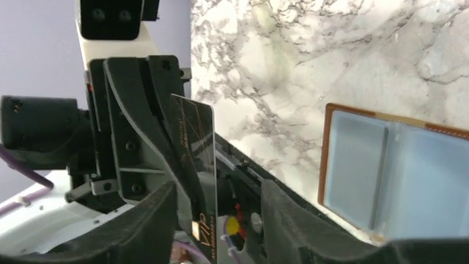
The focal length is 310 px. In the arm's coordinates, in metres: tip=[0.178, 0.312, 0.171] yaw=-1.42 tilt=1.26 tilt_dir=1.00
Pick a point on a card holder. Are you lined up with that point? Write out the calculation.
Card holder: pixel (402, 177)
Going straight down, the gripper lands at: (421, 157)
Gap right in the image ~ -0.013 m
Gap up in the image ~ -0.017 m
Image right, in the arm's axes = (cos(yaw), sin(yaw)) = (cos(-1.42), sin(-1.42)) = (0.150, -0.989)
Image up, in the arm's axes = (-sin(yaw), cos(yaw)) = (0.989, 0.150)
Move = gap right * image right + gap up * image up = -0.013 * (0.150, -0.989) + (-0.017) * (0.989, 0.150) = (-0.019, 0.010) m
Goal = tip + move = (0.178, 0.312) + (-0.019, 0.010) = (0.159, 0.322) m
Length of the move = sqrt((-0.019)**2 + 0.010**2) = 0.021 m
Lined up (within 0.02 m)? 0.021 >= 0.02, so no
